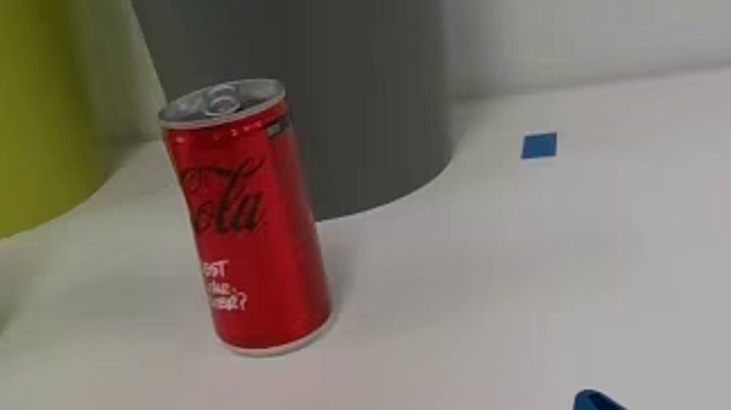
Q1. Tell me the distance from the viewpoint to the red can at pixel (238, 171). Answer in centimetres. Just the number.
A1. 33.9

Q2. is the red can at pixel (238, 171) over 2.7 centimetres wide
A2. Yes.

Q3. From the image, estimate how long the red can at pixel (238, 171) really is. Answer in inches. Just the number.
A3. 4.5

